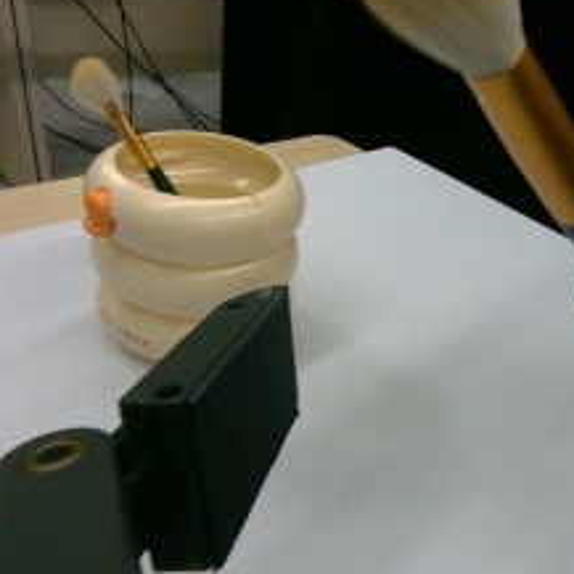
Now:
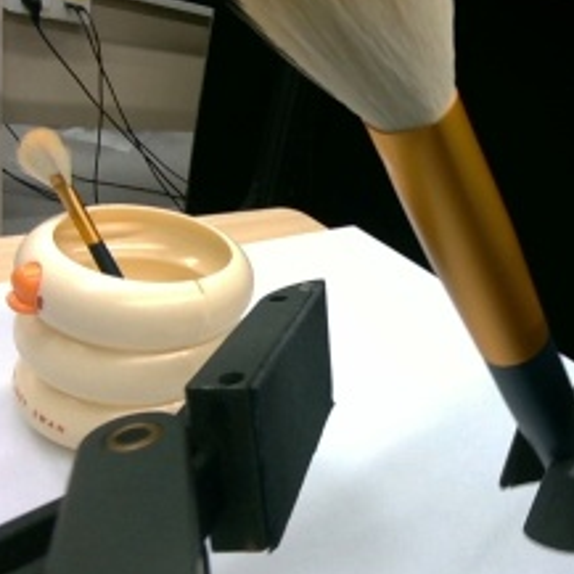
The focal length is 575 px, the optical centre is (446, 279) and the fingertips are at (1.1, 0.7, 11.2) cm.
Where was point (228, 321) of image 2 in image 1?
[284, 235]
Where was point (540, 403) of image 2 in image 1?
out of view
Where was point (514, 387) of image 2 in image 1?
out of view
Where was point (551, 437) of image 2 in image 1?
out of view
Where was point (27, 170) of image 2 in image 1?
[81, 101]
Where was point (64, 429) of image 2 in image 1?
[148, 343]
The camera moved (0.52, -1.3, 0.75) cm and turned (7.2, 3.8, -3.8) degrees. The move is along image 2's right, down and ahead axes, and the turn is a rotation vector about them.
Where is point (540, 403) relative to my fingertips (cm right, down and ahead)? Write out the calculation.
In image 1: out of view, so can't triangulate
Depth ≈ 9.9 cm
Right of the camera = (x - centre x) * depth / focal length = (540 - 446) * 9.9 / 575 = 1.6 cm
Down from the camera = (y - centre y) * depth / focal length = (403 - 279) * 9.9 / 575 = 2.1 cm
From the fingertips = (right, down, depth) - fingertips = (1.6, 2.1, 9.9) - (1.1, 0.7, 11.2) = (0.5, 1.4, -1.3) cm
Between the fingers? yes
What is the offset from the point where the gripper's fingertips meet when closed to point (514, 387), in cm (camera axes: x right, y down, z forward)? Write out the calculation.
In image 1: out of view, so can't triangulate
Depth ≈ 9.5 cm
Right of the camera = (x - centre x) * depth / focal length = (514 - 446) * 9.5 / 575 = 1.1 cm
Down from the camera = (y - centre y) * depth / focal length = (387 - 279) * 9.5 / 575 = 1.8 cm
From the fingertips = (right, down, depth) - fingertips = (1.1, 1.8, 9.5) - (1.1, 0.7, 11.2) = (0.0, 1.1, -1.7) cm
Between the fingers? yes
